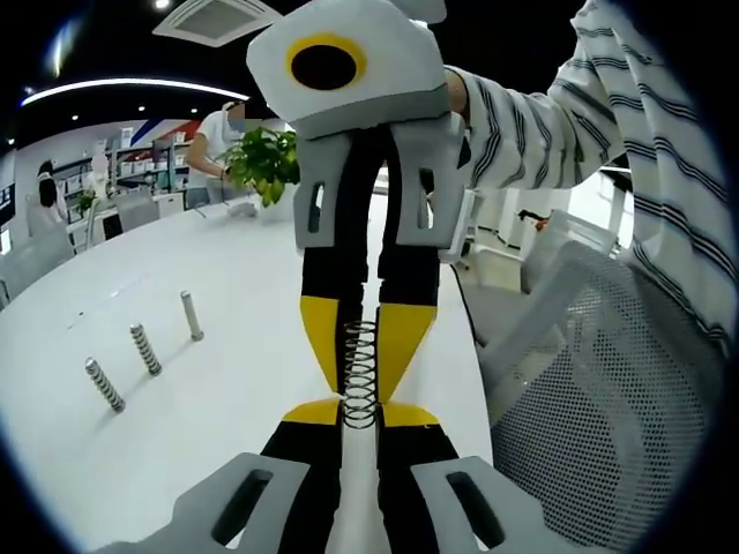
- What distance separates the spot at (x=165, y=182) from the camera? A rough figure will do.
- Roughly 280 centimetres
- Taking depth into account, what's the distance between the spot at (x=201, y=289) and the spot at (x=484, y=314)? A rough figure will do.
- Roughly 98 centimetres
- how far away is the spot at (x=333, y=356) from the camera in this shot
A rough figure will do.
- Roughly 10 centimetres
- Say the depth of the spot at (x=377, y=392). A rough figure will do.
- Roughly 10 centimetres
